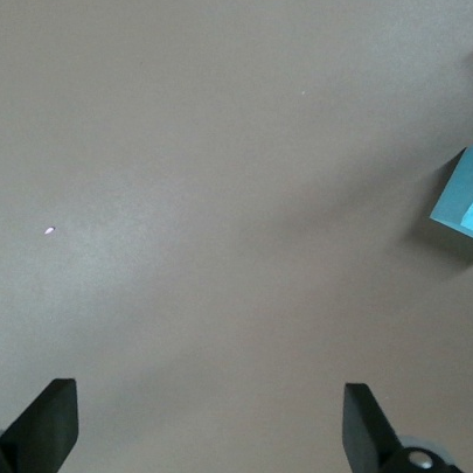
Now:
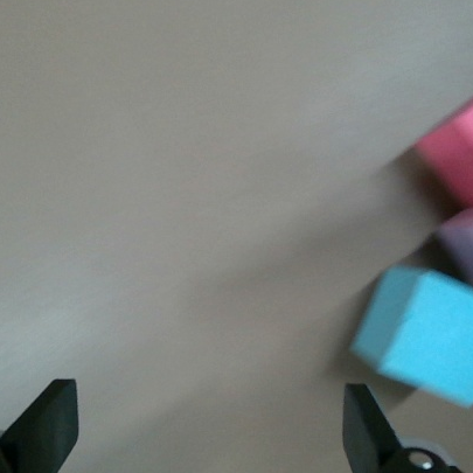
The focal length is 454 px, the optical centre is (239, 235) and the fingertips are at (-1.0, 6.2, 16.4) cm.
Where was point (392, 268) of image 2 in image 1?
out of view
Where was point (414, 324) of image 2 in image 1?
out of view
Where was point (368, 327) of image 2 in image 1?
[448, 196]
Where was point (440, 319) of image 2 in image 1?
out of view
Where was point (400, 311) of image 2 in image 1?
out of view
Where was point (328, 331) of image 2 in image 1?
[407, 203]
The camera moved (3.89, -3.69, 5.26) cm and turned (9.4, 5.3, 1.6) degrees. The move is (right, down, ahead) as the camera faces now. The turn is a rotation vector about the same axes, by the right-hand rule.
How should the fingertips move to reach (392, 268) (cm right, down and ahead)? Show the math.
Same point in image 1: out of view, so can't triangulate
Depth ≈ 30.6 cm
Right of the camera = (x - centre x) · depth / focal length = (392 - 239) · 30.6 / 454 = 10.3 cm
Down from the camera = (y - centre y) · depth / focal length = (268 - 235) · 30.6 / 454 = 2.2 cm
From the fingertips = (right, down, depth) - fingertips = (10.3, 2.2, 30.6) - (-1.0, 6.2, 16.4) = (11.3, -4.0, 14.2) cm
Is that point where the fingertips would close? no
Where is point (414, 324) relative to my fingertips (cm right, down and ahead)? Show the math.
Same point in image 1: out of view, so can't triangulate
Depth ≈ 25.9 cm
Right of the camera = (x - centre x) · depth / focal length = (414 - 239) · 25.9 / 454 = 10.0 cm
Down from the camera = (y - centre y) · depth / focal length = (324 - 235) · 25.9 / 454 = 5.1 cm
From the fingertips = (right, down, depth) - fingertips = (10.0, 5.1, 25.9) - (-1.0, 6.2, 16.4) = (11.0, -1.1, 9.5) cm
Is that point where the fingertips would close? no
